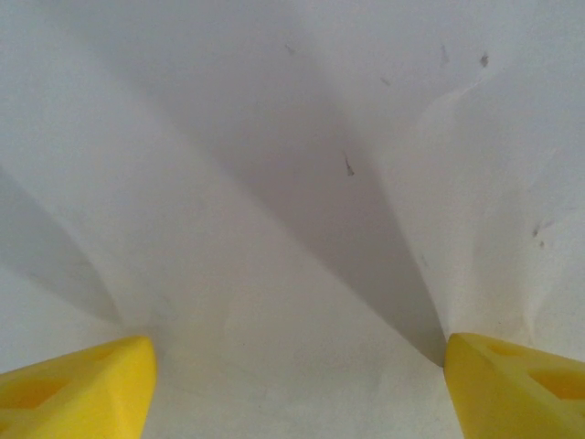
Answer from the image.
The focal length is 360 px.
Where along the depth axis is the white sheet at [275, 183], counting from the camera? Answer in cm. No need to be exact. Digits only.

9

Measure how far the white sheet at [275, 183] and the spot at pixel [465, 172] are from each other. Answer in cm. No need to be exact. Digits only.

5

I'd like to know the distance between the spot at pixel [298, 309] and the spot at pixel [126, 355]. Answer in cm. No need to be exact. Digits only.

4

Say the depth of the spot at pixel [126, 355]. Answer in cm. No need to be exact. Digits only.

8

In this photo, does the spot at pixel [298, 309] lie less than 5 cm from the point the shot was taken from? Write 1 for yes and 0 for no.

0

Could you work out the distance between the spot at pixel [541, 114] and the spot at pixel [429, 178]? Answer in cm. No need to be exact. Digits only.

3

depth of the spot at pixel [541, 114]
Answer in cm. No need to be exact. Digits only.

8

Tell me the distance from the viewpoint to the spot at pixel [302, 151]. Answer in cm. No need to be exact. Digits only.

9

